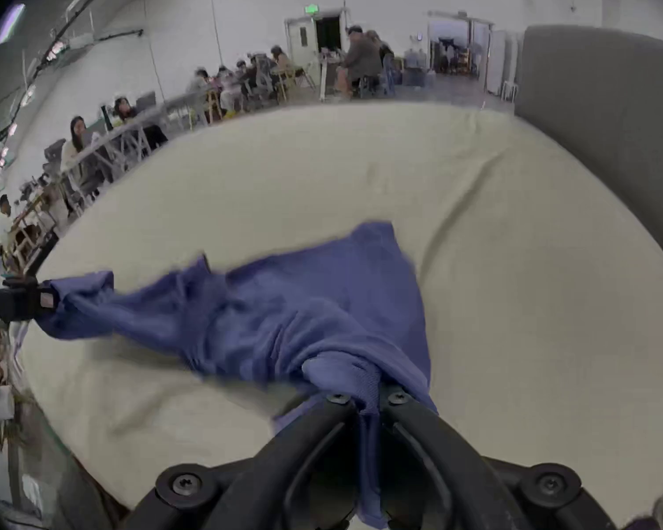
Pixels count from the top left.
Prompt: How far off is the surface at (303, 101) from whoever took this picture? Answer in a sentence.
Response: Looking through the camera, the surface at (303, 101) is about 405cm away.

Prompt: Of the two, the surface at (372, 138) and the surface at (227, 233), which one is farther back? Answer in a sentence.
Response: Between the surface at (372, 138) and the surface at (227, 233), the one lying at greater depth is the surface at (372, 138).

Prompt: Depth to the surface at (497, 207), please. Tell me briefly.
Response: The camera depth at the surface at (497, 207) is 36cm.

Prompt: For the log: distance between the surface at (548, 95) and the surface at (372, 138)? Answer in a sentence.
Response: As the crow flies, the surface at (548, 95) to the surface at (372, 138) is 78cm.

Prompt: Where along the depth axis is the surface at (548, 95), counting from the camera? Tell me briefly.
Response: The camera is separated from the surface at (548, 95) by 57cm.

